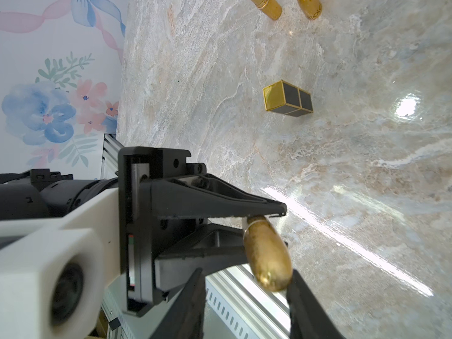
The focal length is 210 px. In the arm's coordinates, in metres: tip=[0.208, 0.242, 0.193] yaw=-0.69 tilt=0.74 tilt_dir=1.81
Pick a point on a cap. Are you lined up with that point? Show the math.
Cap: at (267, 254)
Where the gripper would land, going straight down: (343, 201)
Offset right in the picture ≈ 0.008 m, ignoring height (the point only appears left of the landing spot because of the viewpoint)
Offset up in the picture ≈ 0.012 m, ignoring height (the point only appears below the landing spot because of the viewpoint)
Picture right, in the arm's axes = (cos(yaw), sin(yaw)) = (cos(-0.69), sin(-0.69)) = (0.771, -0.637)
Picture up, in the arm's axes = (-sin(yaw), cos(yaw)) = (0.637, 0.771)
Move = offset right * picture right + offset up * picture up = 0.008 * (0.771, -0.637) + 0.012 * (0.637, 0.771) = (0.014, 0.004) m
Goal = tip + move = (0.208, 0.242) + (0.014, 0.004) = (0.222, 0.246) m
Distance to move = sqrt(0.014^2 + 0.004^2) = 0.015 m
Lined up (within 0.02 m)? 0.015 < 0.02, so yes
